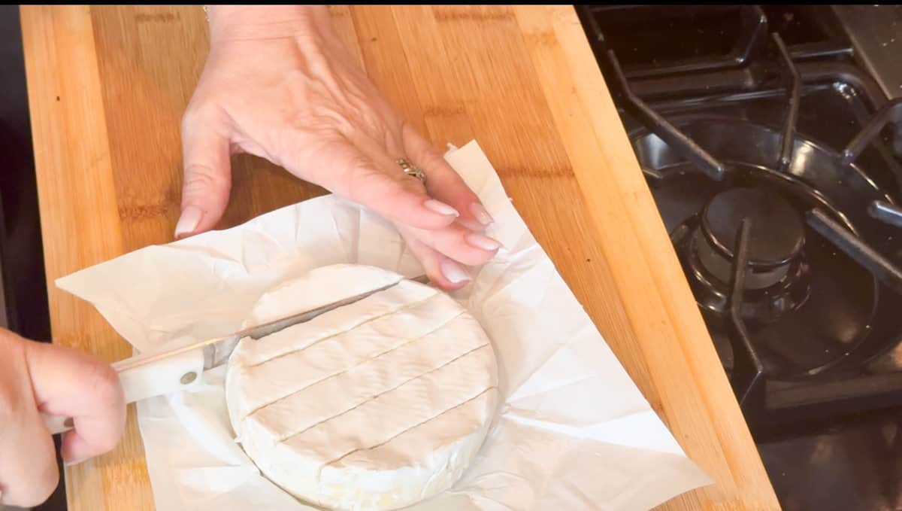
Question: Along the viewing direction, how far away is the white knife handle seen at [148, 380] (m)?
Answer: 0.512

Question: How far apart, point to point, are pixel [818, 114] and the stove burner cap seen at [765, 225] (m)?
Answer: 0.101

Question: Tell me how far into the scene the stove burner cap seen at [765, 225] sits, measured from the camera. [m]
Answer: 0.640

